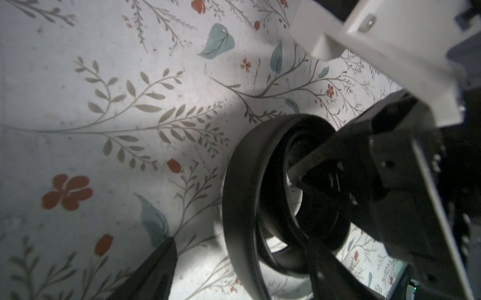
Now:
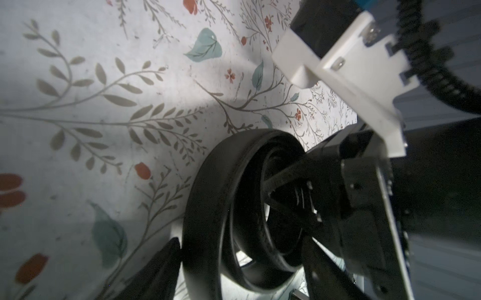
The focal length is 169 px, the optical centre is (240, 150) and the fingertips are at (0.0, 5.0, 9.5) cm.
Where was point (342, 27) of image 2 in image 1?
out of view
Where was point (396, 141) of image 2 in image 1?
[447, 106]
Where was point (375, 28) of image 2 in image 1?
out of view
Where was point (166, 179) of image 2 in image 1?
[194, 171]
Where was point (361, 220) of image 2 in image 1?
[397, 202]
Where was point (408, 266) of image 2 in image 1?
[465, 253]
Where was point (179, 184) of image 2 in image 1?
[207, 175]
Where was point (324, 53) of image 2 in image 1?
[347, 15]
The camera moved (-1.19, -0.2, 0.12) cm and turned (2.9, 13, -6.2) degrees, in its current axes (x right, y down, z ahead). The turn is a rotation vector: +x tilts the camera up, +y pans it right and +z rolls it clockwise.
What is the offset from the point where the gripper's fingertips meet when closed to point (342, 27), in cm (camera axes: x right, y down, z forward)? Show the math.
Same point in image 1: out of view, so can't triangulate
Depth ~ 8.7 cm
Right of the camera ~ 5.3 cm
Down from the camera ~ -6.0 cm
Offset = (right, down, depth) - fingertips = (5.3, -6.0, 8.7) - (0.0, 5.0, 9.5) = (5.3, -11.0, -0.8) cm
Between the fingers? no
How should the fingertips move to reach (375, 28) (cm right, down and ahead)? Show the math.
Same point in image 1: out of view, so can't triangulate
Depth ~ 8.6 cm
Right of the camera ~ 6.9 cm
Down from the camera ~ -5.8 cm
Offset = (right, down, depth) - fingertips = (6.9, -5.8, 8.6) - (0.0, 5.0, 9.5) = (6.9, -10.8, -0.9) cm
Between the fingers? no
